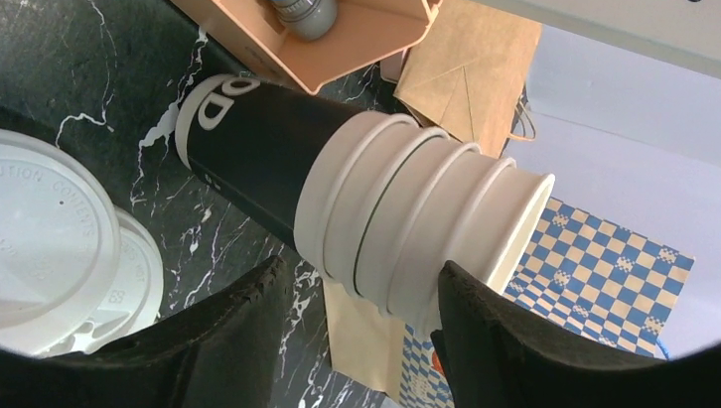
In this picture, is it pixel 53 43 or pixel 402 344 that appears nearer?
pixel 53 43

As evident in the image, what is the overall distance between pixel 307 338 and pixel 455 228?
35.5cm

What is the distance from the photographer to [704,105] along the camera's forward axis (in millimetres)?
632

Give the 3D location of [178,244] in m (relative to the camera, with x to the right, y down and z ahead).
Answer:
(-0.112, 0.025, 0.264)

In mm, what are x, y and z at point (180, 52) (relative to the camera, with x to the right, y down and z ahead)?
(-90, -76, 217)

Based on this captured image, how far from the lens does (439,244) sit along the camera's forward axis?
0.150m

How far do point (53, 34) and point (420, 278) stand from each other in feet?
0.561

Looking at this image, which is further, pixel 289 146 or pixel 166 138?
pixel 166 138

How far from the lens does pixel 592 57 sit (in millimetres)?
647

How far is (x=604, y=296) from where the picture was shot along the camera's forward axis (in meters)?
0.330

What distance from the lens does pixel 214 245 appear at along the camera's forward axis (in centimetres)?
28.9

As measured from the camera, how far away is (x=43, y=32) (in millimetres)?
167

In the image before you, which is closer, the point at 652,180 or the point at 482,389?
the point at 482,389

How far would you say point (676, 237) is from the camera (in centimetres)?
77.1

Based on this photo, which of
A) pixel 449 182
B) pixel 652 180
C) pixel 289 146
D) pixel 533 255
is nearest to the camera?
pixel 449 182

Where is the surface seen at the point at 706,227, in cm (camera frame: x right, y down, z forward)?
(62.8, 4.3, 75.7)

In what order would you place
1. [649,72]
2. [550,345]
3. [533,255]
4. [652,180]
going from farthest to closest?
1. [652,180]
2. [649,72]
3. [533,255]
4. [550,345]

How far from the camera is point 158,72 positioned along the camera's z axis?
0.693ft

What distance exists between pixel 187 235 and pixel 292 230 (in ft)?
0.368

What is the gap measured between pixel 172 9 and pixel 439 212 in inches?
6.30

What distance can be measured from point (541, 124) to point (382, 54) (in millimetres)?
768

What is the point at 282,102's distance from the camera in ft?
0.657

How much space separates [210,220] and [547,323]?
0.779 feet
